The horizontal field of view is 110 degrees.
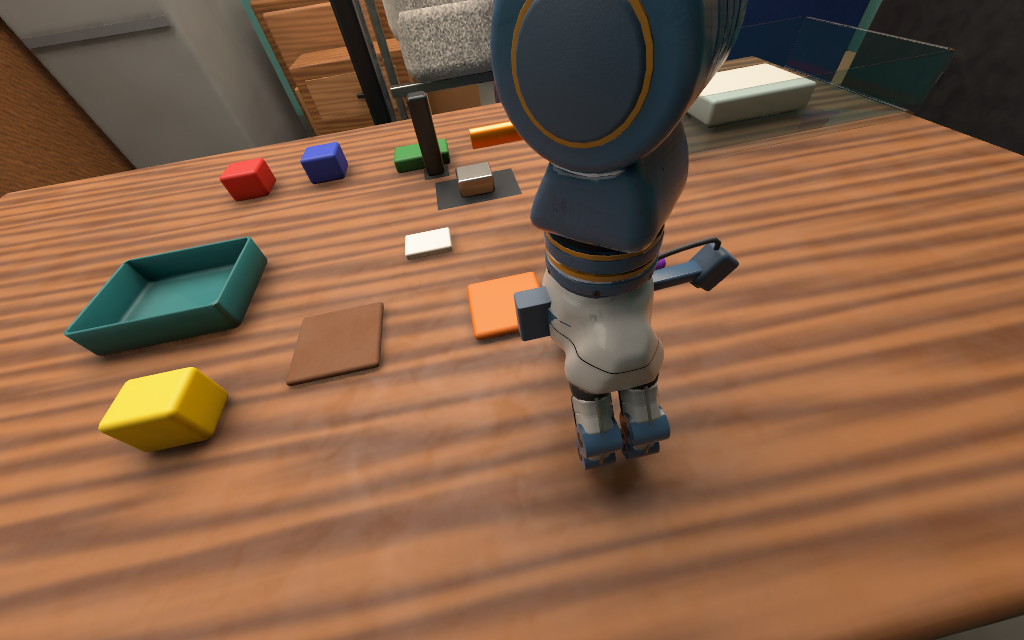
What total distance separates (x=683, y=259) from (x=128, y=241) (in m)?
0.82

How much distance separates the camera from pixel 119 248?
0.56 m

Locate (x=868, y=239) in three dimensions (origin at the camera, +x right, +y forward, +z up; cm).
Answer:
(39.5, 40.2, 8.9)

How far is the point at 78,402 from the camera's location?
36.5 centimetres

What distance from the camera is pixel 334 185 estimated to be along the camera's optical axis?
2.067ft

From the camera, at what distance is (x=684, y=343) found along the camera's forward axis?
0.34 meters

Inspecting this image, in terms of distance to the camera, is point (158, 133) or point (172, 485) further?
point (158, 133)

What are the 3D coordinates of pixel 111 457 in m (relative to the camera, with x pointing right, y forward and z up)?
(-0.353, 0.320, -0.121)

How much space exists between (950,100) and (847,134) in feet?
4.01

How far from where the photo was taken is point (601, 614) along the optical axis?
0.21m

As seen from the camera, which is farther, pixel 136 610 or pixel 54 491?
pixel 54 491

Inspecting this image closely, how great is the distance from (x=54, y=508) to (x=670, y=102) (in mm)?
505

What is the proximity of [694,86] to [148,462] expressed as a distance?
0.46 m

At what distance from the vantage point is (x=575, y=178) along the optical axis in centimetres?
14.0

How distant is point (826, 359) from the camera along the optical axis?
12.22 inches

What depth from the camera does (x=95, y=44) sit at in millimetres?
1426

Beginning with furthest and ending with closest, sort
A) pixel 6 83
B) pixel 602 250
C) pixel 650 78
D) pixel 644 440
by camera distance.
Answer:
1. pixel 6 83
2. pixel 644 440
3. pixel 602 250
4. pixel 650 78

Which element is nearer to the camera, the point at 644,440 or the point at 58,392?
the point at 644,440

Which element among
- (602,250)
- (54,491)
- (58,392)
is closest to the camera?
(602,250)

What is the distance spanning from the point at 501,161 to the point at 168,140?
1999 mm

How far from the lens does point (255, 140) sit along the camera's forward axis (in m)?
1.81

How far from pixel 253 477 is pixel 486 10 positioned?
1.53 m

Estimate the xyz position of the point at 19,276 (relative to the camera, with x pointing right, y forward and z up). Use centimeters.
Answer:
(-73.1, 53.9, 6.5)
